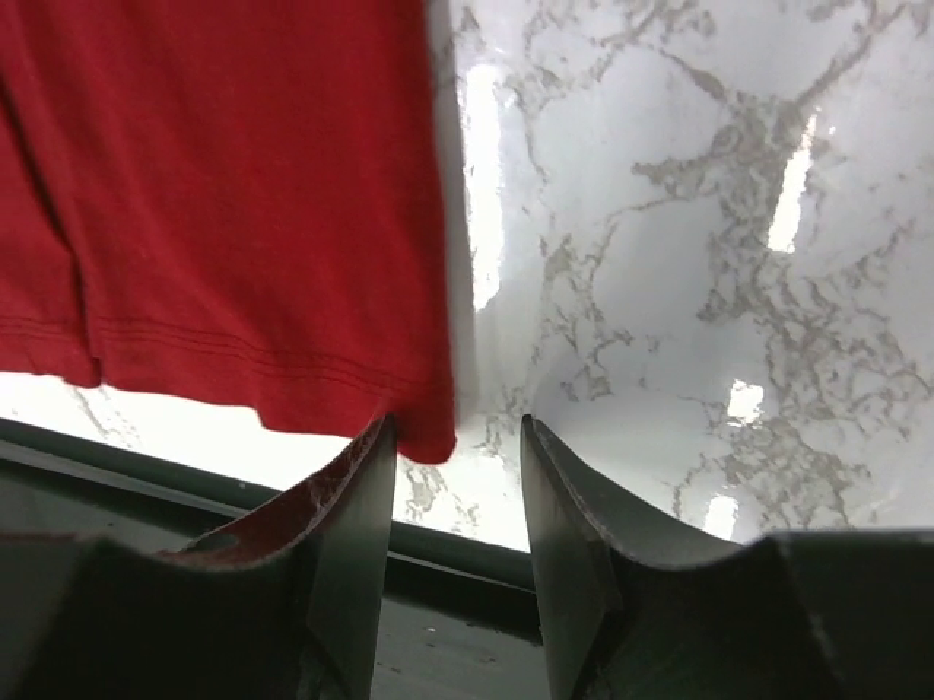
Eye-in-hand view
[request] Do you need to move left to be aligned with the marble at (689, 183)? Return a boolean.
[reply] false
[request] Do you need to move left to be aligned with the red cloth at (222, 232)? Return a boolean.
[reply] true
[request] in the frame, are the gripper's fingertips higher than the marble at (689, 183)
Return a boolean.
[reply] false
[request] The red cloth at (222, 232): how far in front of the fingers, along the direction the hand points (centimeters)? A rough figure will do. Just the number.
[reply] 5
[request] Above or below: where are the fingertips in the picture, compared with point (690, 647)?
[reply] above
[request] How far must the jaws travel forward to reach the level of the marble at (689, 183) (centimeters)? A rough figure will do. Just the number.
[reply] 2
